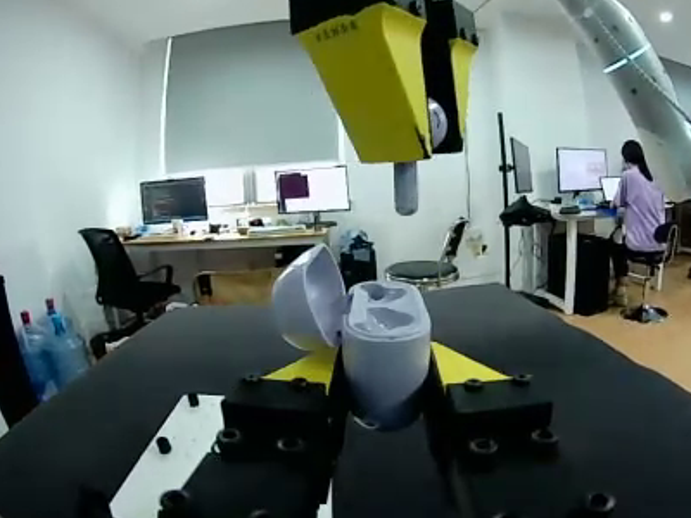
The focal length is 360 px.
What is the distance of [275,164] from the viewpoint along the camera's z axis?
2.784 meters

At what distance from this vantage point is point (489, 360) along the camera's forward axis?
0.391 meters

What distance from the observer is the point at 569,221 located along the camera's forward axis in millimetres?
2049

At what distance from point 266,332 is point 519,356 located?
0.367m

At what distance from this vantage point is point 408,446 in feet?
0.880

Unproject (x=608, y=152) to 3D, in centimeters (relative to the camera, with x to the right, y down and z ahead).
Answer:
(241.3, -91.1, 260.1)

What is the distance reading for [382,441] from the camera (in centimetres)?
28.0

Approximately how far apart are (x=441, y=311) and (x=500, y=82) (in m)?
2.702

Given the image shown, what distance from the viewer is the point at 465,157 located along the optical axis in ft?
9.062

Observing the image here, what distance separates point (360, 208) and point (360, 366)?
2.767m

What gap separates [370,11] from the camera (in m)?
0.059

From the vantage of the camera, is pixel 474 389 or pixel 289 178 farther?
pixel 289 178

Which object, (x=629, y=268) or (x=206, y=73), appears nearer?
(x=629, y=268)

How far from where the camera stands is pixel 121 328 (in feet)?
7.316

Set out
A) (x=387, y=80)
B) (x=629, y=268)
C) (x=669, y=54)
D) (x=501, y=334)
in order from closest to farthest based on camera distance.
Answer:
1. (x=387, y=80)
2. (x=501, y=334)
3. (x=629, y=268)
4. (x=669, y=54)

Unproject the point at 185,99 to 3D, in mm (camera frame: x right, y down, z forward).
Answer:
(-1410, -1306, 2692)

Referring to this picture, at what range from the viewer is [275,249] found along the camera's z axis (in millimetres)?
2702

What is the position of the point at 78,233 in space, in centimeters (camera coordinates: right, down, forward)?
(-185.2, -9.4, 201.9)

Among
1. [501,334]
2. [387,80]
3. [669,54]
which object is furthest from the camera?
[669,54]

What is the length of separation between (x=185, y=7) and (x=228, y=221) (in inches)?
67.93

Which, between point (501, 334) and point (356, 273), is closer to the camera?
point (501, 334)

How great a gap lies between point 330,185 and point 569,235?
1.692m

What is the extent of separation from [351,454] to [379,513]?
71mm
